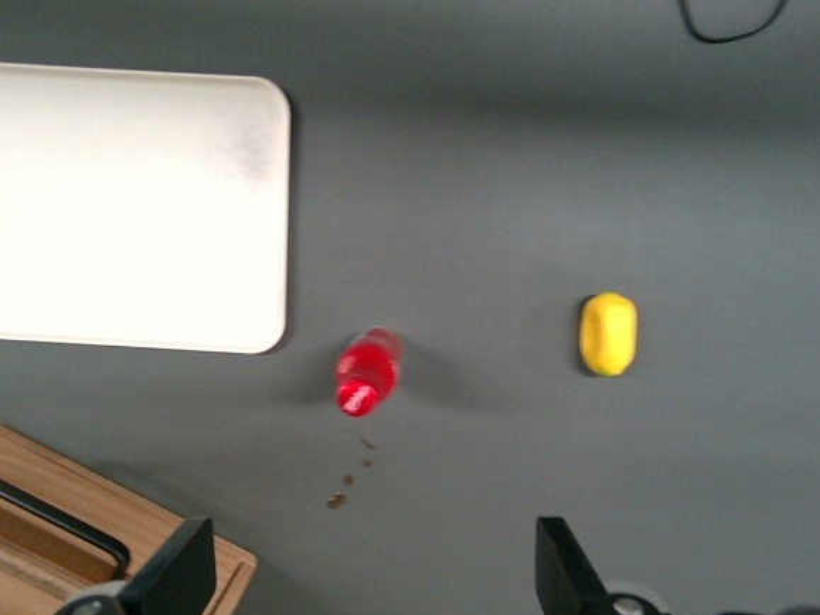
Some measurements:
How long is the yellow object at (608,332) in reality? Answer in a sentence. From one end to the other, the yellow object at (608,332) is roughly 0.081 m.
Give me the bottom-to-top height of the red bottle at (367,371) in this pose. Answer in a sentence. The red bottle at (367,371) rises 0.185 m from the table.
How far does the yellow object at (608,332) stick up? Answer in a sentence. The yellow object at (608,332) rises 0.049 m from the table.
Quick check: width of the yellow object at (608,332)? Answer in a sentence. The yellow object at (608,332) is approximately 0.053 m in width.
